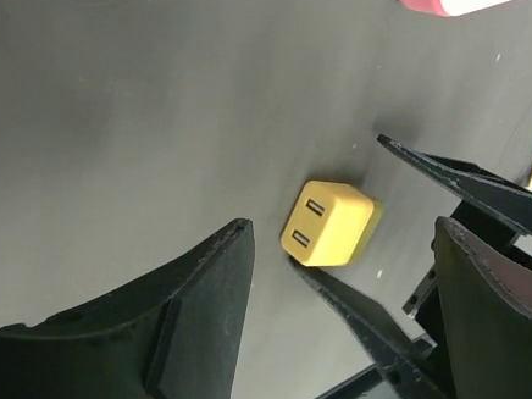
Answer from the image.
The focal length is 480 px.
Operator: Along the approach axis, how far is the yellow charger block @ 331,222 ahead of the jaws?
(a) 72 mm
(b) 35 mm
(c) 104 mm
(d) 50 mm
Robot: d
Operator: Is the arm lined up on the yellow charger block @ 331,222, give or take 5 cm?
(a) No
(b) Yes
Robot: a
